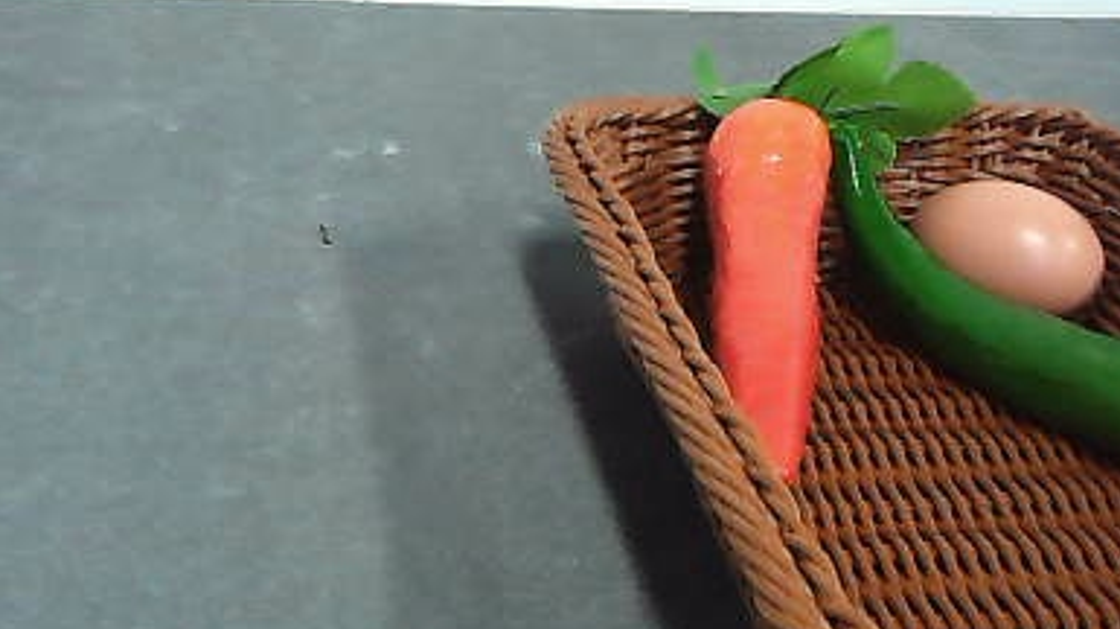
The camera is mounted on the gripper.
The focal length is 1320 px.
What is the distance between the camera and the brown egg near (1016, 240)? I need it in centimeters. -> 40.7 centimeters.
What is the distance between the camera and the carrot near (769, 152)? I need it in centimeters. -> 38.8 centimeters.
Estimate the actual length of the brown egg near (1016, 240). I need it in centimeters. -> 5.6 centimeters.
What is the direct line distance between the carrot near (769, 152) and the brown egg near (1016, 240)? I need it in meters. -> 0.085 meters.
